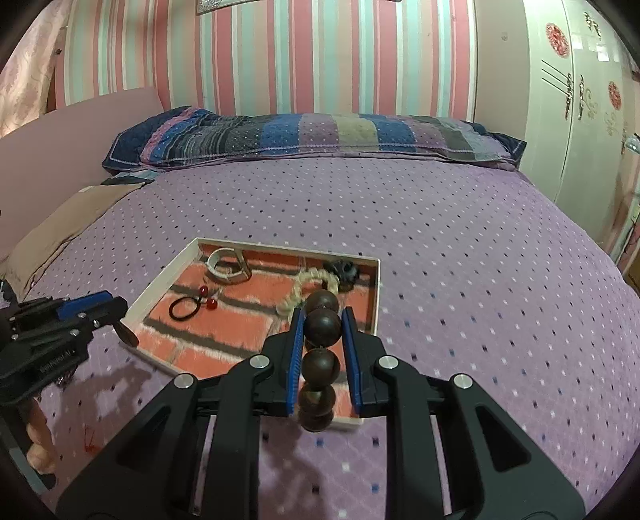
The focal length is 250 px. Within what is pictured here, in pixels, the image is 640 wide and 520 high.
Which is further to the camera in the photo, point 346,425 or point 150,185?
point 150,185

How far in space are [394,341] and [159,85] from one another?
2124 mm

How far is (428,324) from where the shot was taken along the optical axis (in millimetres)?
301

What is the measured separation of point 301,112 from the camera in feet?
4.670

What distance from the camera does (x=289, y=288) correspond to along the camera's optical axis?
362 millimetres

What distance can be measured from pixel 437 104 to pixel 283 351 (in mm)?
1791

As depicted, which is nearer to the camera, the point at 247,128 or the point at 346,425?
the point at 346,425

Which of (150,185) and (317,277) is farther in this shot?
(150,185)

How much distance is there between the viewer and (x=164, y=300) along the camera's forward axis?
13.25 inches

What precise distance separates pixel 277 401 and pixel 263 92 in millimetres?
1729

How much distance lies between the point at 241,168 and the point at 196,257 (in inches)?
22.53

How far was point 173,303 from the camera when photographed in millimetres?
329

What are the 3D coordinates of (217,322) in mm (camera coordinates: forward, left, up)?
(308, 140, -93)

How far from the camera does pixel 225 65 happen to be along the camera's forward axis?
120.9 cm

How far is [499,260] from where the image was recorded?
1.307ft

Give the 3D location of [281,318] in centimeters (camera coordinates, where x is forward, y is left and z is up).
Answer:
(31.7, 5.0, -8.4)

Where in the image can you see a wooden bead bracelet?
(321, 324)

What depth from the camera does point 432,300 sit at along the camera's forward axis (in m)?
0.335
